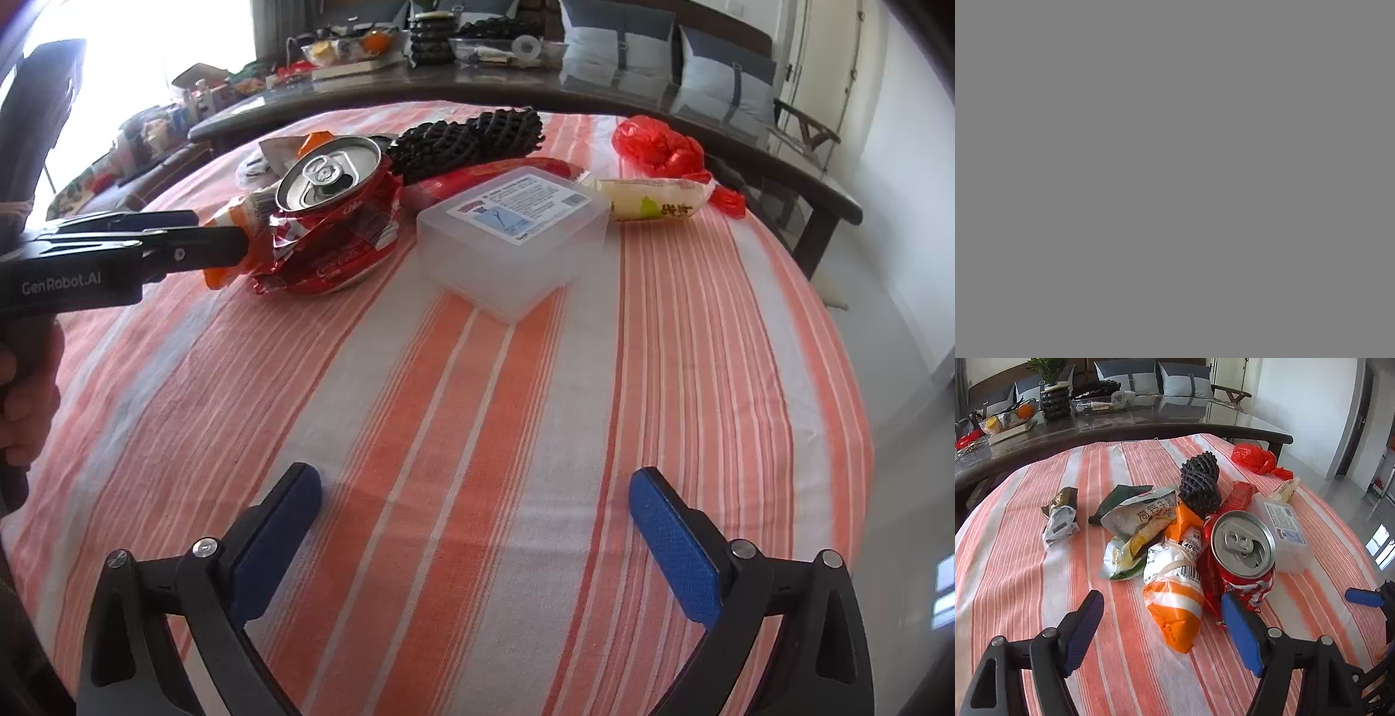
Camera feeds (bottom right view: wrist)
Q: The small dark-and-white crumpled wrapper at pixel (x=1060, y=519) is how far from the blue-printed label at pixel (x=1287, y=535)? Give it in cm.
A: 21.8 cm.
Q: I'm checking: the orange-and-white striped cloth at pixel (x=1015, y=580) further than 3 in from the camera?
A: Yep.
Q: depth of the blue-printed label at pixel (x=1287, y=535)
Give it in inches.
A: 6.9 in.
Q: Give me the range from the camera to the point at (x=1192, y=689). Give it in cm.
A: 10.4 cm.
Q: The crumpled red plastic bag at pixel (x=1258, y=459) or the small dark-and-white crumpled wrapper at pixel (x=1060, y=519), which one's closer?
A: The small dark-and-white crumpled wrapper.
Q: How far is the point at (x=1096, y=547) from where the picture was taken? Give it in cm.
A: 18.0 cm.
